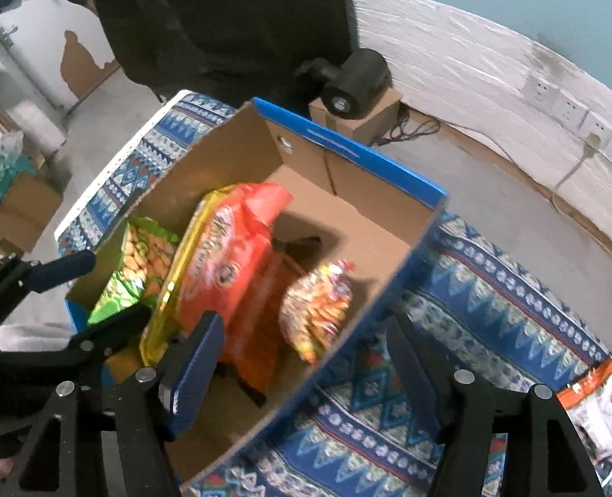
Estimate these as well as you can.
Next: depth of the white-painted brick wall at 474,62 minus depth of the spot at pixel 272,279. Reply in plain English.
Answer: Taking the spot at pixel 272,279 as the reference, the white-painted brick wall at 474,62 is farther away by 11.1 inches.
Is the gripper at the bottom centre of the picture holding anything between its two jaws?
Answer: No, its jaws are spread apart and are not closed on any object.
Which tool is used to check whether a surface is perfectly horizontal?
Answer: A spirit level
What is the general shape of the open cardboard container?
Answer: Rectangular
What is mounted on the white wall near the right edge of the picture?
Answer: A row of electrical sockets is mounted on the wall.
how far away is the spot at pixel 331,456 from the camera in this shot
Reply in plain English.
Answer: From where the picture was taken, the spot at pixel 331,456 is about 8.6 inches away.
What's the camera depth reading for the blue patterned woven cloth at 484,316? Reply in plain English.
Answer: The blue patterned woven cloth at 484,316 has a depth from the camera of 9.7 inches.
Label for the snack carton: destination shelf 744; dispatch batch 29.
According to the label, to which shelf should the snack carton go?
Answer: The snack carton should go to shelf 744.
